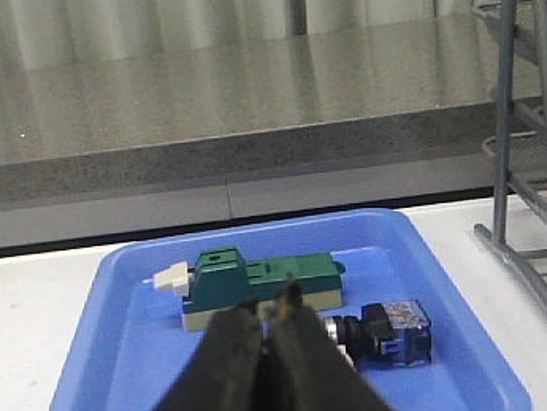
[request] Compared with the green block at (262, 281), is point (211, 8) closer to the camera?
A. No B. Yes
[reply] A
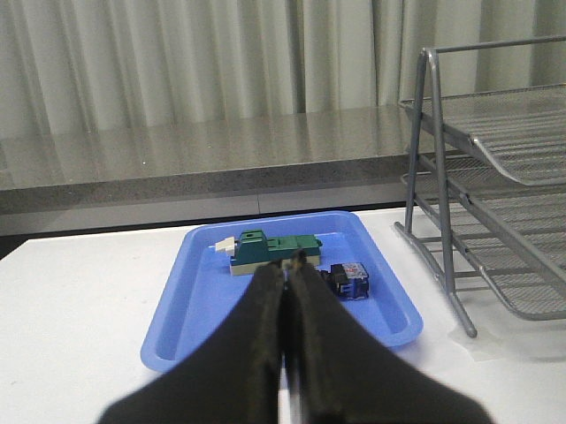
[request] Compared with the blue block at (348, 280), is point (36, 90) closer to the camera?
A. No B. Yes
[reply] A
